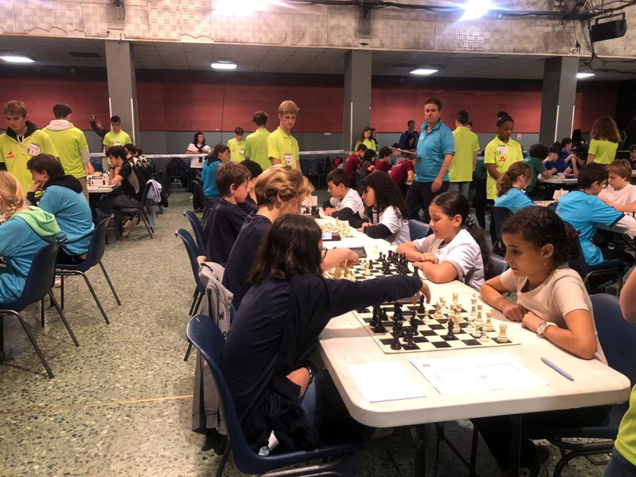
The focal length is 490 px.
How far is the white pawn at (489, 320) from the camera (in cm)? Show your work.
Endpoints: (486, 311), (490, 331)
True size ≈ 7.6 cm
Apparent size = √((490 - 486)² + (331 - 311)²) = 20 px
Depth = focal length × true size / apparent size = 490 × 7.6 / 20 = 186.2 cm
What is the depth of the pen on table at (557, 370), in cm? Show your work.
Endpoints: (540, 357), (574, 380)
True size ≈ 12.0 cm
Apparent size = √((574 - 540)² + (380 - 357)²) = 41 px
Depth = focal length × true size / apparent size = 490 × 12.0 / 41 = 143.4 cm
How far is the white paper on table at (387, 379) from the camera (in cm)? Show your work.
Endpoints: (348, 366), (426, 396)
True size ≈ 23.2 cm
Apparent size = √((426 - 348)² + (396 - 366)²) = 84 px
Depth = focal length × true size / apparent size = 490 × 23.2 / 84 = 135.3 cm
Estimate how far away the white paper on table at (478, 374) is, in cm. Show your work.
Endpoints: (411, 362), (546, 383)
True size ≈ 39.4 cm
Apparent size = √((546 - 411)² + (383 - 362)²) = 137 px
Depth = focal length × true size / apparent size = 490 × 39.4 / 137 = 140.9 cm
